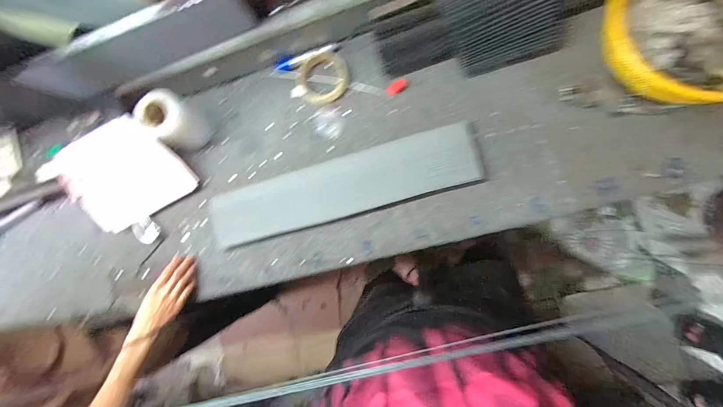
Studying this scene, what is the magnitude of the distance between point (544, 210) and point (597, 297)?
1108 mm

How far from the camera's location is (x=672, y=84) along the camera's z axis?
1.386ft

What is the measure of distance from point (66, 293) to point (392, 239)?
71.7 centimetres

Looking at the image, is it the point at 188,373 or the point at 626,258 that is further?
the point at 188,373

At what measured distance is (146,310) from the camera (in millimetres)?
574

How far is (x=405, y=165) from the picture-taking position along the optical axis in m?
0.564

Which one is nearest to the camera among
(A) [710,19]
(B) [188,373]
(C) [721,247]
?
(A) [710,19]

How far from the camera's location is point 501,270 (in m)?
1.215

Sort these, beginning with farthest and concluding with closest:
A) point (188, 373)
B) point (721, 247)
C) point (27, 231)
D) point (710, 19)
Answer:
point (188, 373)
point (721, 247)
point (27, 231)
point (710, 19)

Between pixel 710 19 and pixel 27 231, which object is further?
pixel 27 231

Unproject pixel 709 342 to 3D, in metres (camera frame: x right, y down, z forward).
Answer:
(1.275, 0.509, 1.133)

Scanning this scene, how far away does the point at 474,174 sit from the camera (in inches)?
20.86

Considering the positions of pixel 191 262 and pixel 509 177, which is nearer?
pixel 509 177

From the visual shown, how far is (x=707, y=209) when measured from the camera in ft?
3.835

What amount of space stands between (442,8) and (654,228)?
1.329 meters

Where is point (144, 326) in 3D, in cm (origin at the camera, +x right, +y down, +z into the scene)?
(-39.5, 22.5, 56.3)

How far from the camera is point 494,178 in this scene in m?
0.531

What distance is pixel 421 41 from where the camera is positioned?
0.530m

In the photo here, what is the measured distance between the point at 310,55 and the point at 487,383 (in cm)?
57.2

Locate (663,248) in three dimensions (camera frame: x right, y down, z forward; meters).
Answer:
(1.202, 0.177, 1.233)

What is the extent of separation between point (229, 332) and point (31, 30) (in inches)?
52.21

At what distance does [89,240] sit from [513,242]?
132.9 cm

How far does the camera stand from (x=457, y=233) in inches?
21.29
